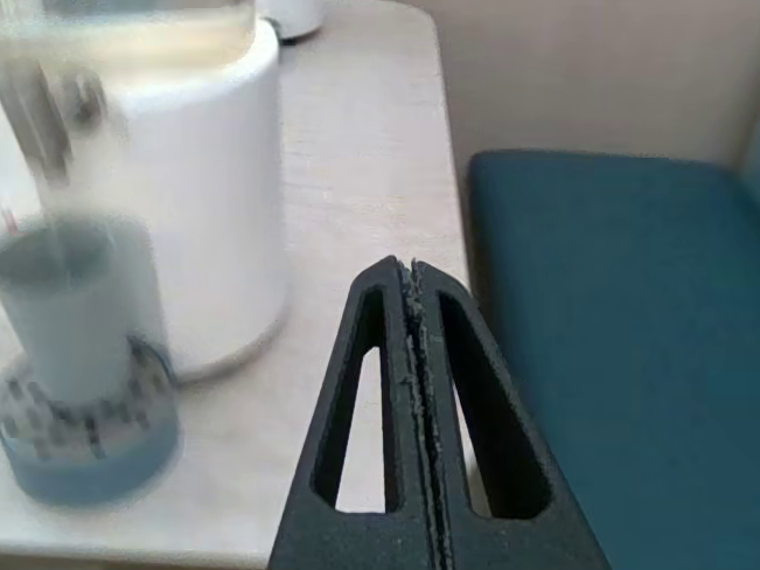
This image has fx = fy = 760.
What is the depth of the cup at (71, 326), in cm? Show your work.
True span ~ 12.2 cm
Edge pixels: (42, 224), (93, 402)
Span in pixels = sqrt((93 - 42)**2 + (402 - 224)**2) = 185 px
Depth = focal length * true span / span in pixels = 760 * 12.2 / 185 = 50.1 cm
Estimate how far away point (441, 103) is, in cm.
100.0
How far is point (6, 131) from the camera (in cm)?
47.0
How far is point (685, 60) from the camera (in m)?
1.399
